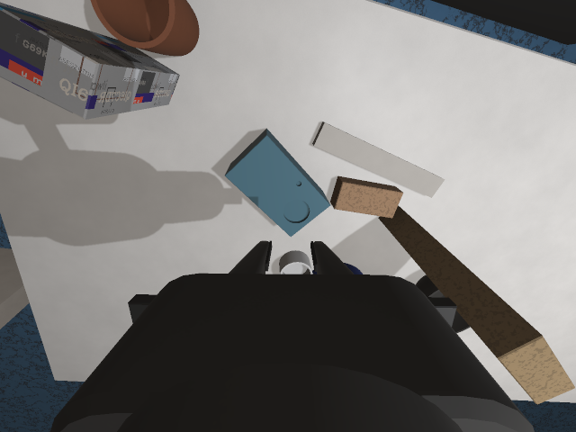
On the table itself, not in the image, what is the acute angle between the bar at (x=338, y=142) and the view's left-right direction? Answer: 24 deg.
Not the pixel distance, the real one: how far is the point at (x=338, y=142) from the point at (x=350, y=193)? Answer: 5.7 centimeters.
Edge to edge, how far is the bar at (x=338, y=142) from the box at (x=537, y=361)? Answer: 2.5 centimeters.
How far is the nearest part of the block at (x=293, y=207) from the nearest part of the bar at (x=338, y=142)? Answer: 2.5 centimeters.
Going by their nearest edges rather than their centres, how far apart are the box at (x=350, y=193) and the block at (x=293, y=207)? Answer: 1.2 centimeters.
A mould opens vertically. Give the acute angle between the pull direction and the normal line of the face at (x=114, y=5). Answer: 89 deg.
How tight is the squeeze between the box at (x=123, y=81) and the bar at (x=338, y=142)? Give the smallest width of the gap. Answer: 14.2 centimeters.
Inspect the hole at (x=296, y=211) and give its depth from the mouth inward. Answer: 0.4 centimeters.
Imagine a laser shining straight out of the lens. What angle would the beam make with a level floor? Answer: 63 deg.
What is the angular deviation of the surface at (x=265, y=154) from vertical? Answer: 90 deg.
